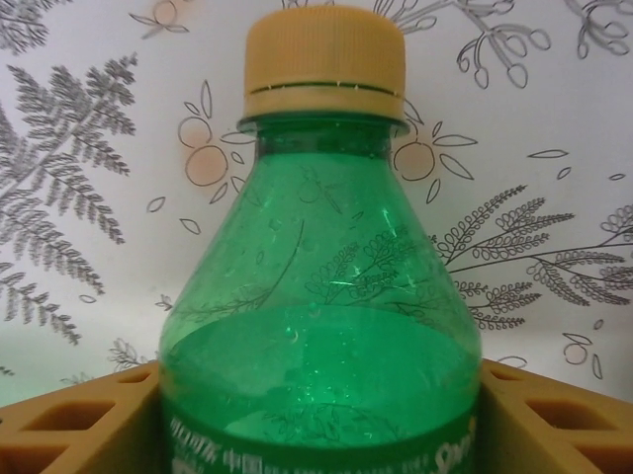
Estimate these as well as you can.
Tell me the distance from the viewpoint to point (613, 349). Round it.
10 centimetres.

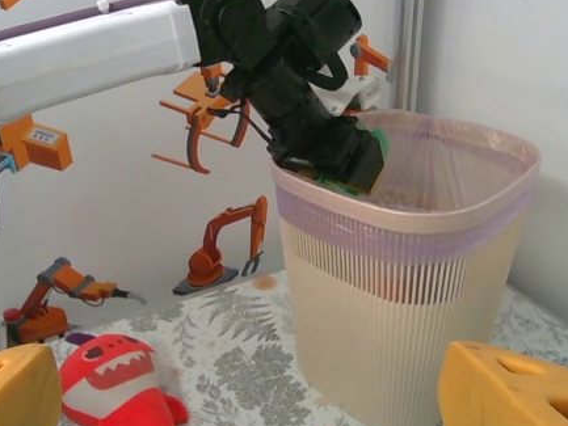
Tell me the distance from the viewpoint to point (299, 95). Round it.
47 centimetres.

